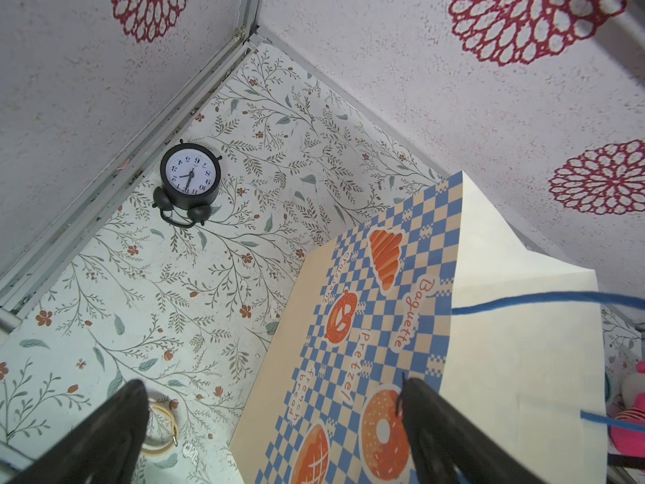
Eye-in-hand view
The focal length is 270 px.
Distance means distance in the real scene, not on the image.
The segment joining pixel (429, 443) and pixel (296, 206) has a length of 41 cm.
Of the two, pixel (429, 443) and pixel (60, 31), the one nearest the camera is pixel (429, 443).
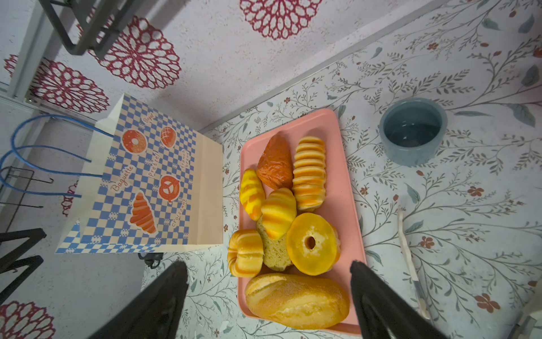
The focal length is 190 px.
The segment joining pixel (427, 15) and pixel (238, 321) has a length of 69 cm.
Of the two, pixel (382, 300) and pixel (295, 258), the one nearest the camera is pixel (382, 300).
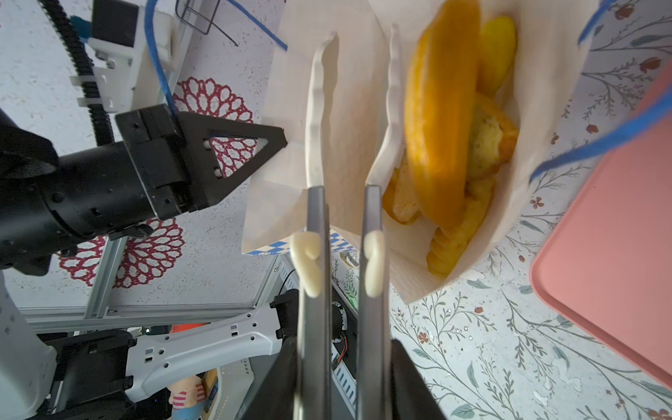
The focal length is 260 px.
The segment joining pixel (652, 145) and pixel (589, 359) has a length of 22 cm.
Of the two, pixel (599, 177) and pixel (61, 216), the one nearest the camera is pixel (61, 216).
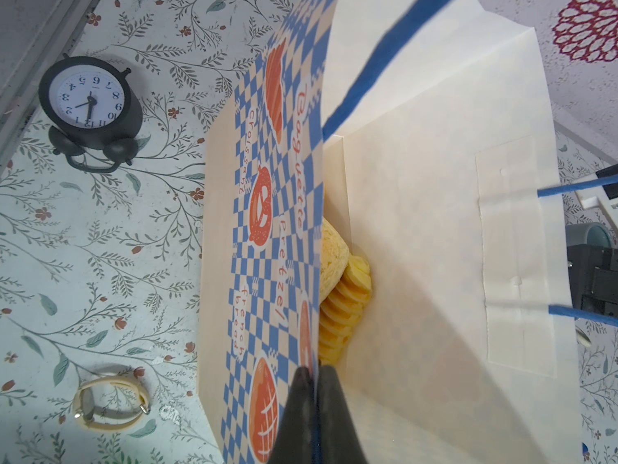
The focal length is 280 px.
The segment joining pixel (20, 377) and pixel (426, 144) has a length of 46 cm.
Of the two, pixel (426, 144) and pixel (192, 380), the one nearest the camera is pixel (426, 144).
